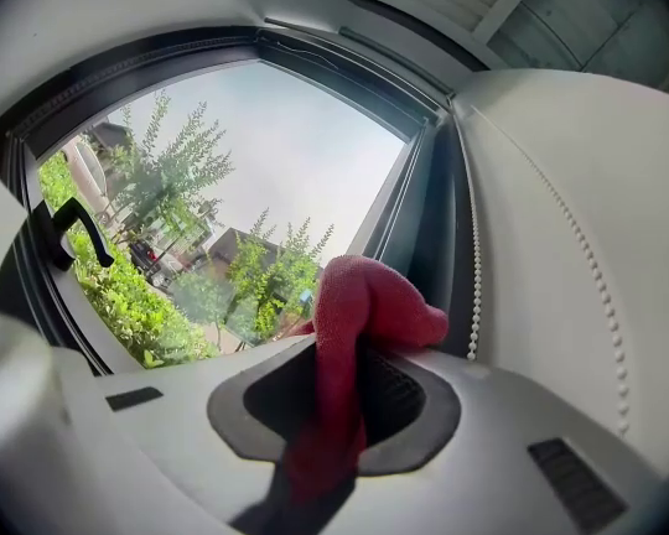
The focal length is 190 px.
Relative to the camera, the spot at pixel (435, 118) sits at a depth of 41 cm.
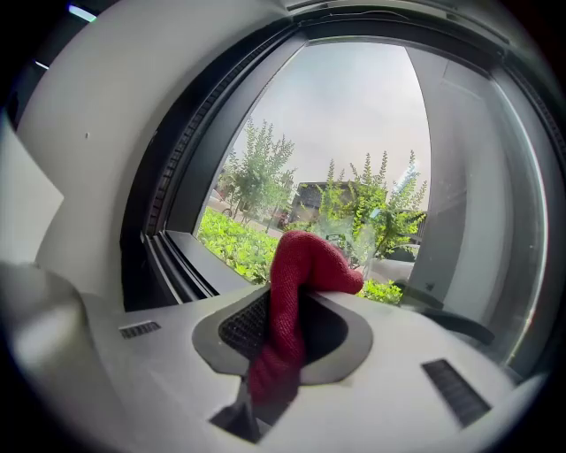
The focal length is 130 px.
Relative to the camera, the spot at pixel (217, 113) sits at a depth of 19 cm.
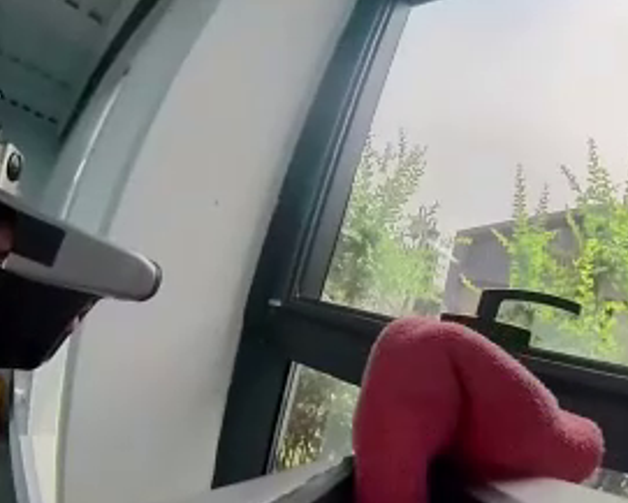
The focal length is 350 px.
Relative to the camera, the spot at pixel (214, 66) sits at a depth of 52 cm.
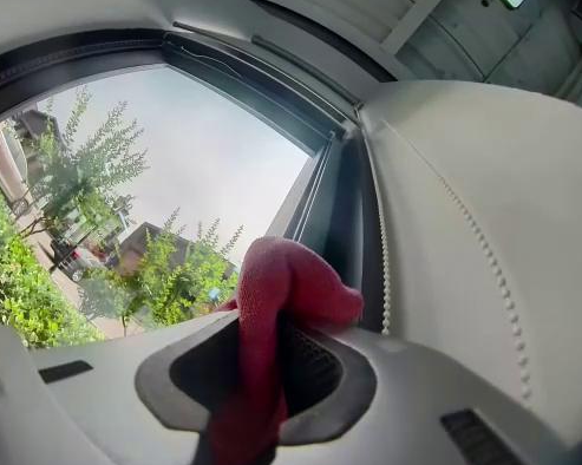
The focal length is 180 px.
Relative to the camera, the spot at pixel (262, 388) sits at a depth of 8 cm.
